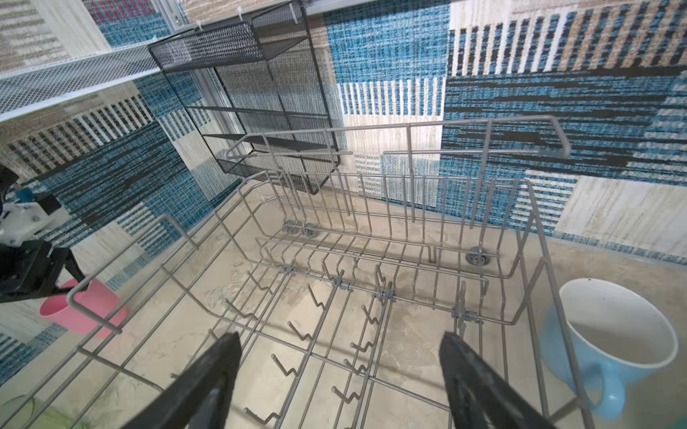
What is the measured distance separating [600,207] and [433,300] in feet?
1.005

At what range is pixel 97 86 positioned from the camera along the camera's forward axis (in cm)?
47.5

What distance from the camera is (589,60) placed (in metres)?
0.303

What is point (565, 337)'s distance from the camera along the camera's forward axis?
0.180m

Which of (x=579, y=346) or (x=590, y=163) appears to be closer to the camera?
(x=579, y=346)

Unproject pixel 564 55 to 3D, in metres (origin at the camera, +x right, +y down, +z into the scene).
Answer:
(0.291, -0.189, 0.311)

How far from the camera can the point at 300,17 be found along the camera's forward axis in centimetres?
41.2

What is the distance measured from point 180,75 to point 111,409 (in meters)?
0.694

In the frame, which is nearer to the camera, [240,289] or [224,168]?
[240,289]

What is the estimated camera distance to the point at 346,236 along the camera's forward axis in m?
0.530

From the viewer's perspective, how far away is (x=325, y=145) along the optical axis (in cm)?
57.9

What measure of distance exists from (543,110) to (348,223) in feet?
1.263

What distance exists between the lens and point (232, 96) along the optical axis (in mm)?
662

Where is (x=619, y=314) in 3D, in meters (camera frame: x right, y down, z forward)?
(0.304, 0.104, 0.261)

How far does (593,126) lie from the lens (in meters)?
0.338

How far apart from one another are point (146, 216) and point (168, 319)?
314mm

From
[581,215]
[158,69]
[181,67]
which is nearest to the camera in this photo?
[581,215]

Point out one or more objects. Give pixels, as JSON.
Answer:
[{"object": "light-blue mug", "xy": [617, 334]}]
